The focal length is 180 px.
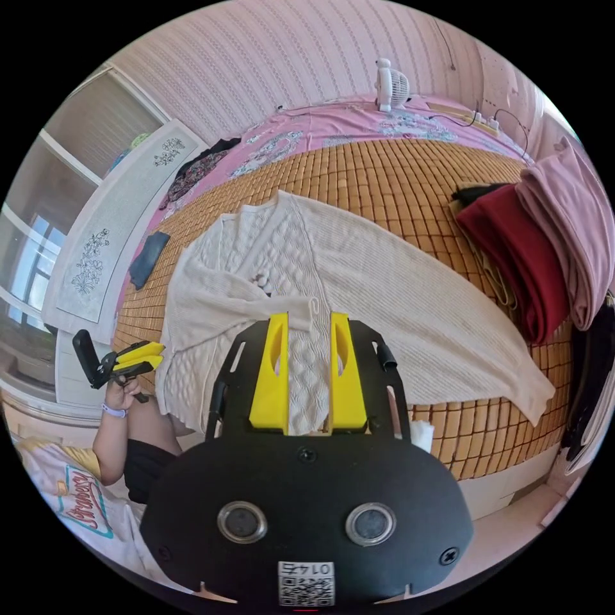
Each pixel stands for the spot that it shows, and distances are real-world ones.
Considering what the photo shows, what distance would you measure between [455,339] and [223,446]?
9.92 inches

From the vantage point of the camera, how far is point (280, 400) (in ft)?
0.215

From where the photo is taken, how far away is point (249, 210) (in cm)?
40.3

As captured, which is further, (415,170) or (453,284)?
(415,170)

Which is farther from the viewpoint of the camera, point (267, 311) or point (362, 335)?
point (267, 311)

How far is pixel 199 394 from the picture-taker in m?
0.286

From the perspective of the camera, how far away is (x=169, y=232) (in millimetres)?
627

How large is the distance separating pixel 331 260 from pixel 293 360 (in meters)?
0.163

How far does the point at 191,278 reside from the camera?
15.82 inches

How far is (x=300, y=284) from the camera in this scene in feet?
0.928

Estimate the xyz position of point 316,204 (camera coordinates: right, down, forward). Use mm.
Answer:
(15, -225, 330)

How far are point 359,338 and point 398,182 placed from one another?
394mm

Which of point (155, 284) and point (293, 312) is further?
point (155, 284)

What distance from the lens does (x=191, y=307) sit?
36.1 cm

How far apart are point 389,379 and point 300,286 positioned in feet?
0.748

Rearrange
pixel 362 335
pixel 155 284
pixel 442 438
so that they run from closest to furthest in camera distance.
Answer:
pixel 362 335
pixel 442 438
pixel 155 284

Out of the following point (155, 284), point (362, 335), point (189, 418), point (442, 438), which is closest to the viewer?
point (362, 335)

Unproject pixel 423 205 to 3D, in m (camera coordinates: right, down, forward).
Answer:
(0.212, -0.202, 0.260)

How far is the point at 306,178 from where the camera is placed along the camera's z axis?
1.280 feet

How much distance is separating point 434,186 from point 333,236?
25.6 centimetres

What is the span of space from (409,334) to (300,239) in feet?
0.807

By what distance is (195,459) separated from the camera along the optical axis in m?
0.039

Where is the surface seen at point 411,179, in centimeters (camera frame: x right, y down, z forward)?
(22.1, -29.0, 28.6)
